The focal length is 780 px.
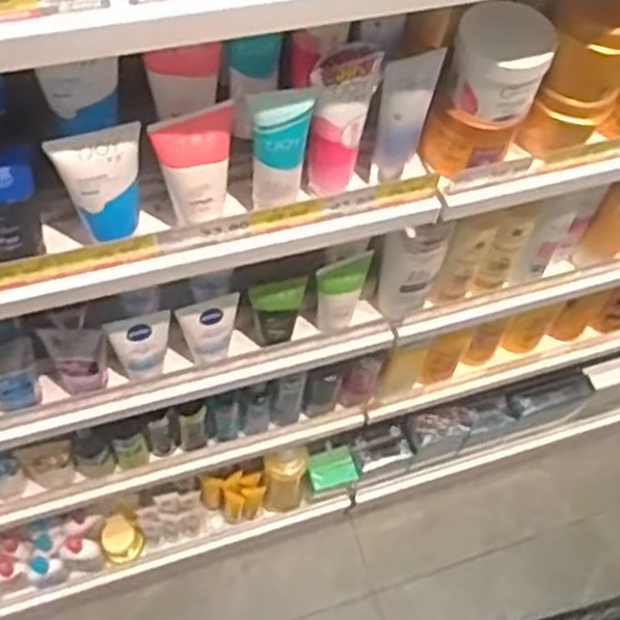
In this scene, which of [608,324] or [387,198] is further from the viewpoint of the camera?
[608,324]

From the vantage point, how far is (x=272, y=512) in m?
1.741

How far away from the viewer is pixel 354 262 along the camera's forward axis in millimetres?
1002

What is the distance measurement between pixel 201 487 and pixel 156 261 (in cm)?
95.5

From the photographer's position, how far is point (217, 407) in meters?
1.271

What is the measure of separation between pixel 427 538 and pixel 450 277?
3.446ft

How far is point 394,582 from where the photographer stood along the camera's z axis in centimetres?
189.5

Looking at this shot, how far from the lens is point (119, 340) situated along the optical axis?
96.8 cm

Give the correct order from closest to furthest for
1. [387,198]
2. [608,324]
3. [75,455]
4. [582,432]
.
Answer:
1. [387,198]
2. [75,455]
3. [608,324]
4. [582,432]

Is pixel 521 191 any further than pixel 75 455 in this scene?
No

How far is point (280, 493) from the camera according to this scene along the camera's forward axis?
1699 mm

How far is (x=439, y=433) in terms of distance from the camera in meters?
1.650

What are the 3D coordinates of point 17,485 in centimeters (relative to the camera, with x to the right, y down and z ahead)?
(-47.0, 27.4, 130.9)

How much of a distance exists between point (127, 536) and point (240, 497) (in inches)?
9.45

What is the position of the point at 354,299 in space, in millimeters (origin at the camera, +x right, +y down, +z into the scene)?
(61, -18, 1054)

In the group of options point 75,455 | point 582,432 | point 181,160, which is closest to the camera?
point 181,160

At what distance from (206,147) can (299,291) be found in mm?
332

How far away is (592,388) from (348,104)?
1.212 meters

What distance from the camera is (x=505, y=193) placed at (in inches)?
34.36

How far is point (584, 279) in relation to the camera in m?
1.251

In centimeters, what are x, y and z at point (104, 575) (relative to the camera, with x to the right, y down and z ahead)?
(-42.1, 53.3, 169.6)

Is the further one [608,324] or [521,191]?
[608,324]

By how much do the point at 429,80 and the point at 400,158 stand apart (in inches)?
4.23
